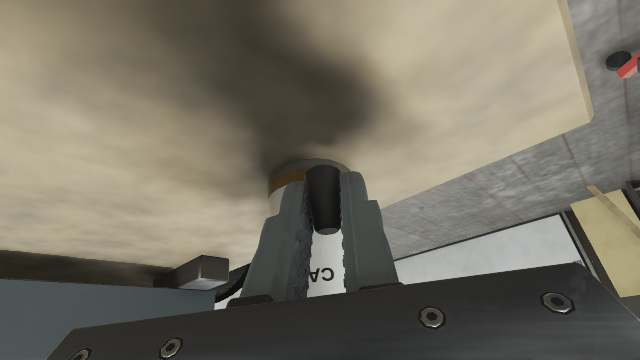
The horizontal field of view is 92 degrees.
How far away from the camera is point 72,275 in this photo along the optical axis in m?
0.397

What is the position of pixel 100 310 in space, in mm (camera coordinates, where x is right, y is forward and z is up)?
(-226, 319, -134)

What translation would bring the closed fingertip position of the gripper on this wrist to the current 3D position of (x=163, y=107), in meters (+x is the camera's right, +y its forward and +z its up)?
(-0.083, 0.004, 0.044)

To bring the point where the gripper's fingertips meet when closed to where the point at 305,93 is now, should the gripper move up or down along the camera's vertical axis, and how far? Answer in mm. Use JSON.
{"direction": "up", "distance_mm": 51}

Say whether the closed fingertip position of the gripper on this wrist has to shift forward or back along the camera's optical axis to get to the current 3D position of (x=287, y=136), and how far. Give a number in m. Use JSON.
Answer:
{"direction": "forward", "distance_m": 0.035}

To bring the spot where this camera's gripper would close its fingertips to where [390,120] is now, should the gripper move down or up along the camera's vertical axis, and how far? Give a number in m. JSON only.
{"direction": "up", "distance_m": 0.042}

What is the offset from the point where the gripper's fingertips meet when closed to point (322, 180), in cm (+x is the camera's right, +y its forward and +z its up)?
(-0.2, -1.3, 0.7)

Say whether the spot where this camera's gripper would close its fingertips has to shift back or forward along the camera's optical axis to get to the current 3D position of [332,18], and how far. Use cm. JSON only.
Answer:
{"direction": "back", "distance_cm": 2.9}

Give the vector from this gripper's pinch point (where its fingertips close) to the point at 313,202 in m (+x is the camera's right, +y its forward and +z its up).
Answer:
(-0.006, -0.014, -0.003)

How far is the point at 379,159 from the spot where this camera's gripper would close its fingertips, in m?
0.082

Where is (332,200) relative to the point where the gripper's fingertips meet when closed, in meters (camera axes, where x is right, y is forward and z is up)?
(0.002, -0.016, -0.002)

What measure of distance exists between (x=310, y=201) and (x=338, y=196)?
0.042ft

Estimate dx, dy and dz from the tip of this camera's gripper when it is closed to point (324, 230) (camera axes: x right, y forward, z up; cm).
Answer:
(-0.1, -1.7, -1.5)

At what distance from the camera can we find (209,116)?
0.166 metres

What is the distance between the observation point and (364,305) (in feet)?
0.198

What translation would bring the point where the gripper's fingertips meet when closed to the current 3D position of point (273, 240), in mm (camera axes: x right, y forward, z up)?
(-20, -44, -14)

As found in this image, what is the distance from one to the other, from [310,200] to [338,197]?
0.042 feet

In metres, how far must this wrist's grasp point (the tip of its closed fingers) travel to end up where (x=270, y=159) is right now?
0.069

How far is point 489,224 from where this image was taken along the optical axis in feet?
10.726

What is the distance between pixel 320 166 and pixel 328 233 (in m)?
0.031
